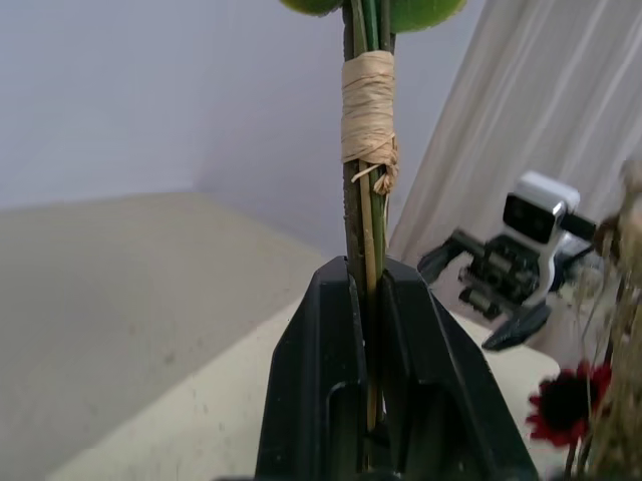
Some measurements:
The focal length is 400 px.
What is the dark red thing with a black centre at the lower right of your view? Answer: A flower
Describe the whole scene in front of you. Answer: My dark gripper jaws are closed around a bundle of green and brown stems bound with a pale, raffia-like wrap. Behind it are a pale surface, a plain wall and a light curtain. A white and black robotic device is off to the right, with a dark red flower and some dried plant material nearer to me.
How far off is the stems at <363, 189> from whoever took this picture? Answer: 3.2in
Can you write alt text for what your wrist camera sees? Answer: A black gripper holds a bundle of stems wrapped with a pale tie, with a white and black robotic device in the background.
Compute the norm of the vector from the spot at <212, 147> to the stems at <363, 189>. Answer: 33.5in
